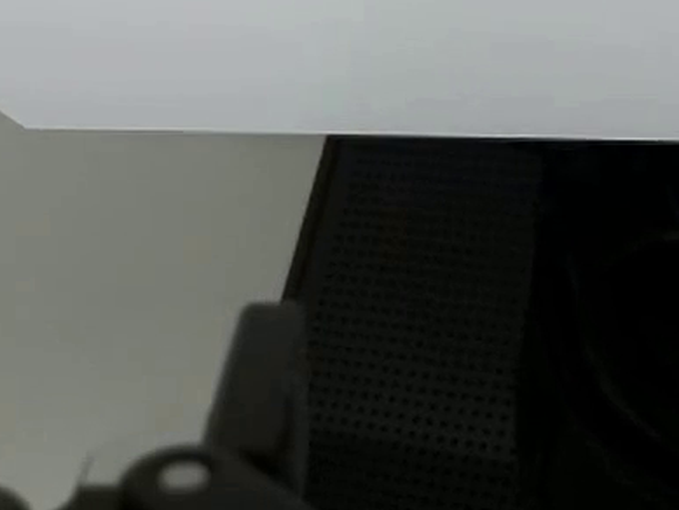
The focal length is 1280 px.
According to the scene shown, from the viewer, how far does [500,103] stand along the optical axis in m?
0.527

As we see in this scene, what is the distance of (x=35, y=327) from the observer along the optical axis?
3.465 ft

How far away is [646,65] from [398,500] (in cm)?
45.2

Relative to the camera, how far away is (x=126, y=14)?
53.5cm

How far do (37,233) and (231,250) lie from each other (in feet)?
0.590

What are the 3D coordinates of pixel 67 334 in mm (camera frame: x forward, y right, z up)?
(1043, -217, -63)

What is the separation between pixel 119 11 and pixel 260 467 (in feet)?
1.421

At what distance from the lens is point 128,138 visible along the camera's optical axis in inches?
42.09

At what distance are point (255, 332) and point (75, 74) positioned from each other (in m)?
0.489

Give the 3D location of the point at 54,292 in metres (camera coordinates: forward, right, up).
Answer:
(1.056, -0.230, -0.030)

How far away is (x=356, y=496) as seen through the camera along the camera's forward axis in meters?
0.858

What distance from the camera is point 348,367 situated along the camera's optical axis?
886 mm

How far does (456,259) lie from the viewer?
88.2cm

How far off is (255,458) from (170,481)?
12 millimetres

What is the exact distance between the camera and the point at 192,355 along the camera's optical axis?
0.997 m

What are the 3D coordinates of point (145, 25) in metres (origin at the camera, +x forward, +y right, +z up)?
(0.542, -0.081, 0.097)

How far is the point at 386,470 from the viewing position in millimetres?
856
